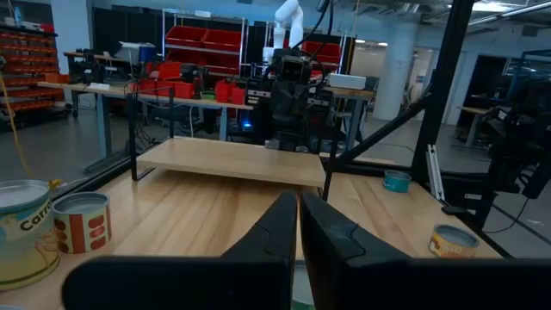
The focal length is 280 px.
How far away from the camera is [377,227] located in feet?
1.676

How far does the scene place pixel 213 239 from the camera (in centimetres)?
42.1

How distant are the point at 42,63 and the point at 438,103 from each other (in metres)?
4.911

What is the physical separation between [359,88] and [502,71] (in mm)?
3119

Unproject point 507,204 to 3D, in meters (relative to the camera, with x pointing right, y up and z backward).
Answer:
(2.312, -0.464, -2.769)

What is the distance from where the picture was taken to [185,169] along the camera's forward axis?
575 mm

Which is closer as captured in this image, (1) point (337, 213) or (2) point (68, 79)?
(1) point (337, 213)

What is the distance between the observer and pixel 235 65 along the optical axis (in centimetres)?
399.9

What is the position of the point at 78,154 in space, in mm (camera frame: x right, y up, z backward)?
(-2113, 40, -2937)

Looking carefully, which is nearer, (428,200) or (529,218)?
(428,200)

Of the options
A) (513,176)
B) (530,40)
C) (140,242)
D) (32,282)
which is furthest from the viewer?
(530,40)

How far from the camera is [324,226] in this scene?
0.248 ft

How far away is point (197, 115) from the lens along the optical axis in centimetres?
333.4

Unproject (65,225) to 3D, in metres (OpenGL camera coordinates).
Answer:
(-0.266, -0.084, -0.347)

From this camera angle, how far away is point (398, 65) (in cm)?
408.8

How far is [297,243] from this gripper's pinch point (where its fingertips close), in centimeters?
34.6

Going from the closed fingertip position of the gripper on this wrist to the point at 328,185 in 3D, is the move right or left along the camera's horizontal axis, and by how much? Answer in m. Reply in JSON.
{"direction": "right", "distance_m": 0.094}

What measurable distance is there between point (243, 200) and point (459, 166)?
131.19 inches

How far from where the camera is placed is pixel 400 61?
406.8 centimetres

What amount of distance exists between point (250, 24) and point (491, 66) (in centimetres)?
354.0

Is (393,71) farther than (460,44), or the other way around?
(393,71)

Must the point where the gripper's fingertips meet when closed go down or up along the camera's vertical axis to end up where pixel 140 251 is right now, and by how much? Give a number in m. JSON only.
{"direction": "down", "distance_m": 0.108}

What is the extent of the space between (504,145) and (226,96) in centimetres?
217.1

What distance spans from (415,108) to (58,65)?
502.9cm

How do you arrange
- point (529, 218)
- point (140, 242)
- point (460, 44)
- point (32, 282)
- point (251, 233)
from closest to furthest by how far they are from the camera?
point (251, 233)
point (32, 282)
point (140, 242)
point (460, 44)
point (529, 218)

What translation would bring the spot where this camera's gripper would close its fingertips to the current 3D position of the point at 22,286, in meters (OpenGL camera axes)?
(-0.288, -0.120, -0.192)

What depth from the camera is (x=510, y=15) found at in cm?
377.1
